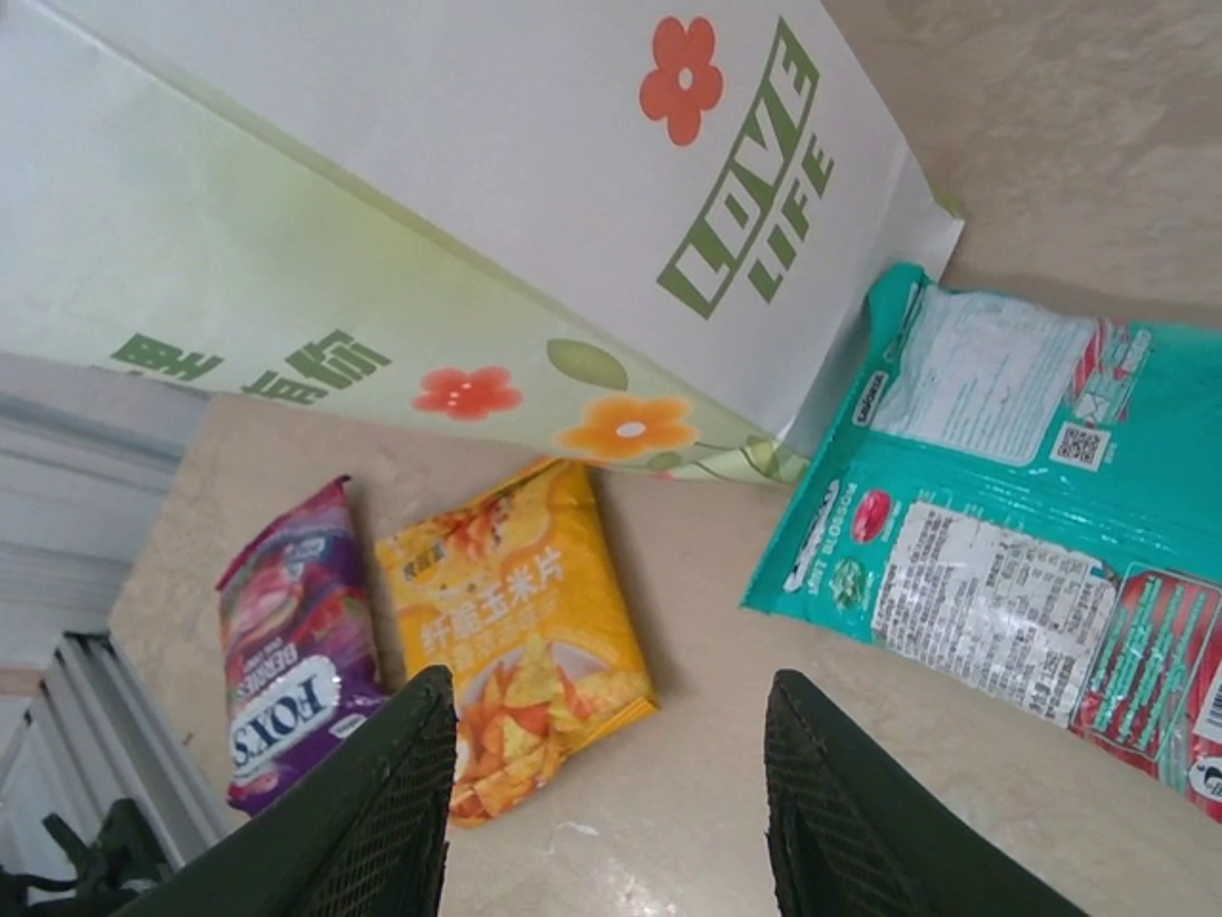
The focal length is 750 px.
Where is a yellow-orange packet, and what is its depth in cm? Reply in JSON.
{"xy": [520, 640], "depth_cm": 33.5}
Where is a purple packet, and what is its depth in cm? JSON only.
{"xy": [291, 640], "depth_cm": 40.8}
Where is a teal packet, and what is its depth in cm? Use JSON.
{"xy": [1003, 545], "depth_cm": 21.9}
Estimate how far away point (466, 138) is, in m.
0.14
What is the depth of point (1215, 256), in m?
0.24
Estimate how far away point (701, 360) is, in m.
0.21
